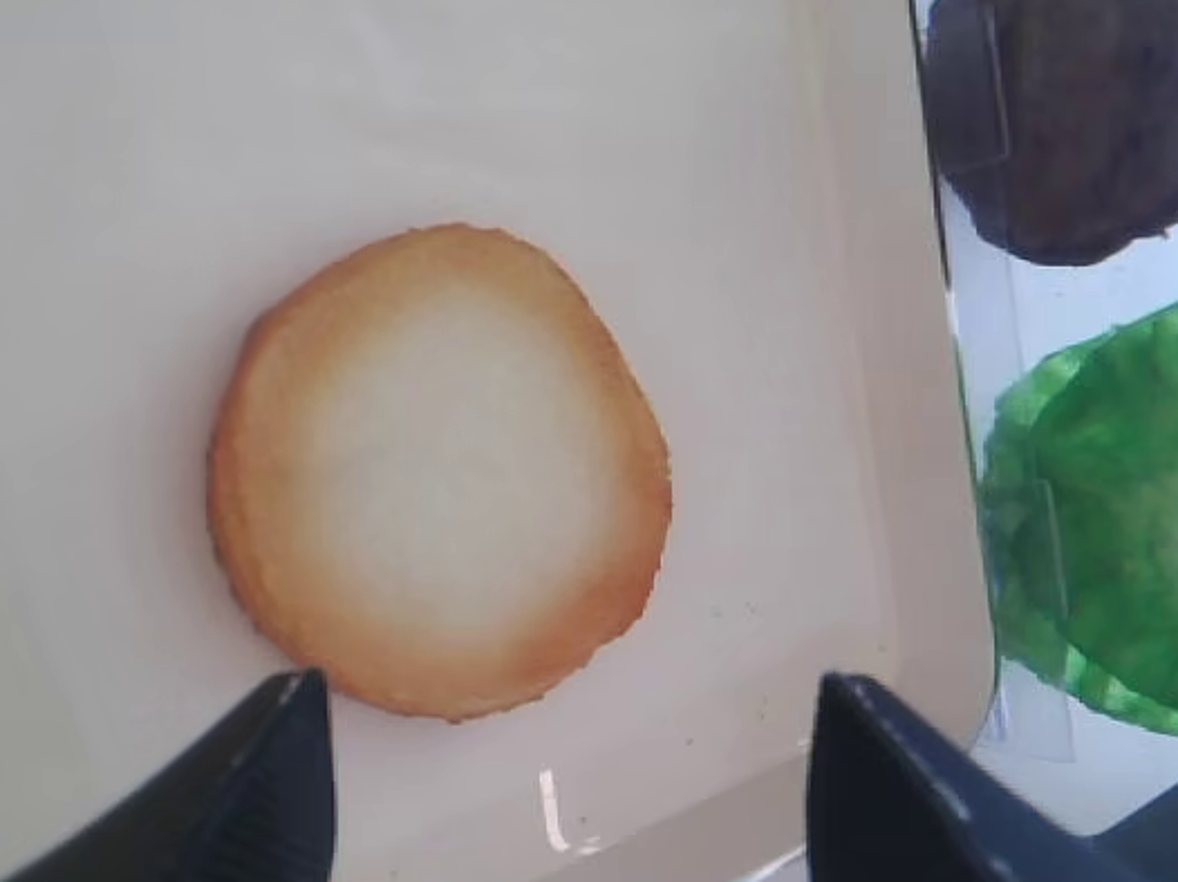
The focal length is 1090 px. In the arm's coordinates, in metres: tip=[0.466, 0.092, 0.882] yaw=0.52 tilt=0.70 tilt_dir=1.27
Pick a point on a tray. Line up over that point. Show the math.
Tray: pixel (99, 166)
Going straight down, the gripper lands at: (311, 655)
Error right in the image: about -0.036 m
Error up in the image: about 0.084 m
Image right, in the arm's axes = (cos(yaw), sin(yaw)) = (cos(0.52), sin(0.52)) = (0.868, 0.497)
Image up, in the arm's axes = (-sin(yaw), cos(yaw)) = (-0.497, 0.868)
Move = error right * image right + error up * image up = -0.036 * (0.868, 0.497) + 0.084 * (-0.497, 0.868) = (-0.073, 0.055) m
Target = tip + move = (0.466, 0.092) + (-0.073, 0.055) = (0.393, 0.147) m
Distance to move = sqrt((-0.073)^2 + 0.055^2) = 0.091 m
Lined up to begin with (within 0.02 m)? 0.091 >= 0.02, so no
